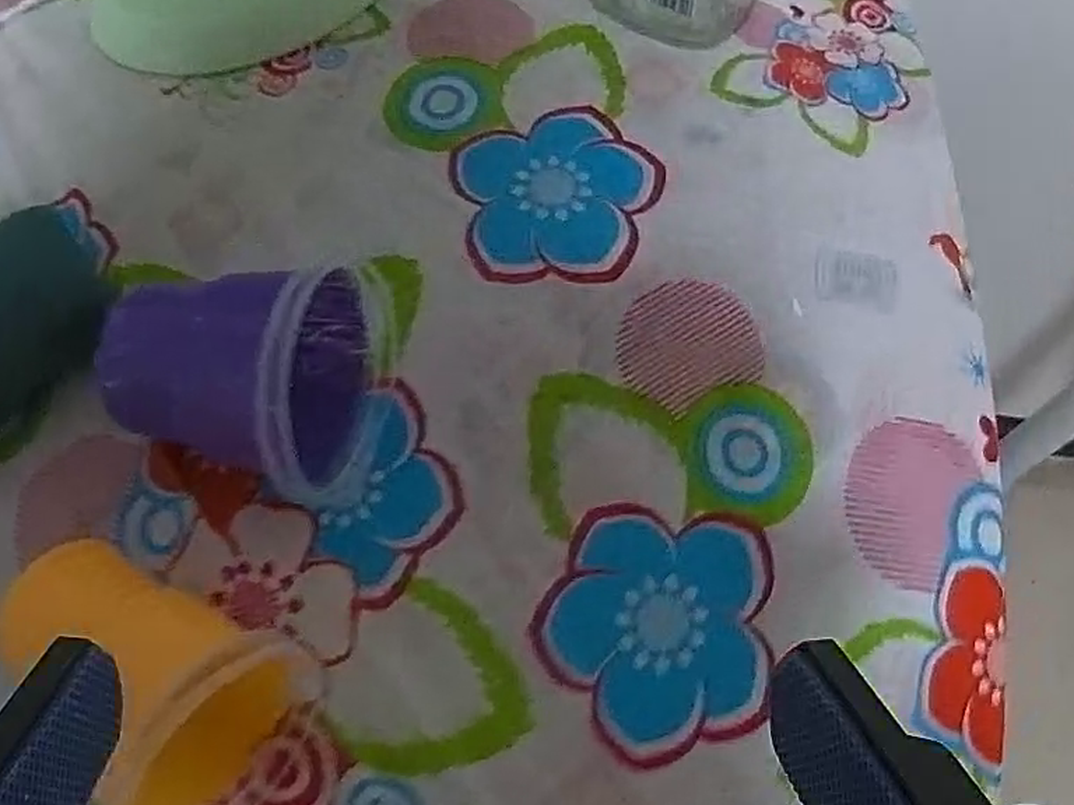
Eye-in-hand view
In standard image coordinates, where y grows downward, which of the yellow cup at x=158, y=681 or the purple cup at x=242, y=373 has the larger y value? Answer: the yellow cup
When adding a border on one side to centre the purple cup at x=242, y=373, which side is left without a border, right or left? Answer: right
